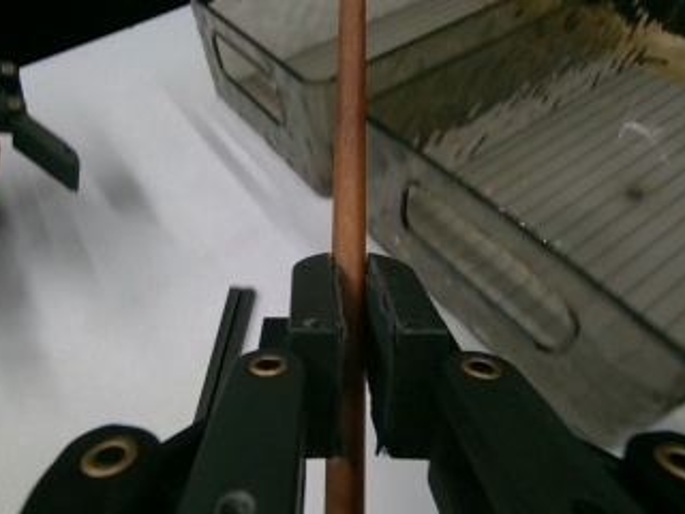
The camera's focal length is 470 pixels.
real distance the point at x=302, y=43 to the point at x=26, y=435 = 0.323 meters.
farther from viewpoint the point at x=390, y=440 vs the point at x=302, y=43 = The point at x=302, y=43.
distance the point at x=390, y=440 to the point at x=382, y=183 = 0.150 meters.
z offset the point at x=609, y=217 from the point at x=382, y=183 = 0.043 meters.
nearer item, the point at x=26, y=435 vs the point at x=382, y=373 = The point at x=382, y=373.
distance from the point at x=609, y=217 to the point at x=671, y=365 = 0.141 meters.
